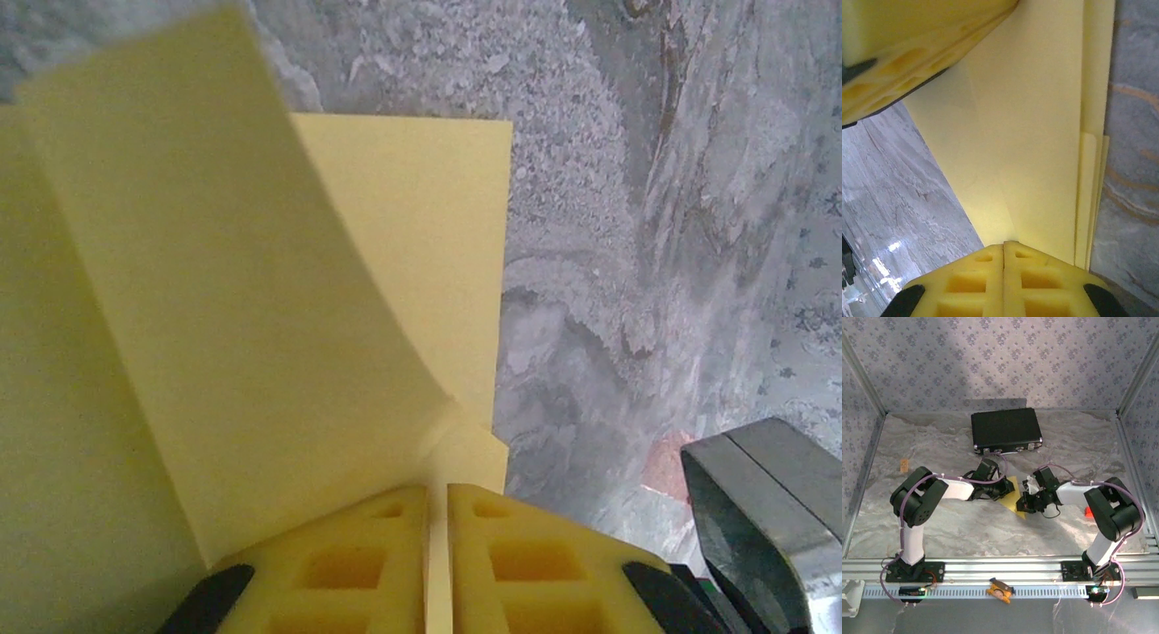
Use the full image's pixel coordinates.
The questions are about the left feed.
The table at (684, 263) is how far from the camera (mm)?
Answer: 197 millimeters
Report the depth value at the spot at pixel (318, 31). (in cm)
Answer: 6 centimeters
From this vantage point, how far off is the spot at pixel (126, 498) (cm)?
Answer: 6 centimeters
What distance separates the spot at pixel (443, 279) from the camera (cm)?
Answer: 9 centimeters
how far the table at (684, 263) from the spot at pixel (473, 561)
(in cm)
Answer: 17 centimeters
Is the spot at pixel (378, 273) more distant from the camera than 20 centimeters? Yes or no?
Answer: no
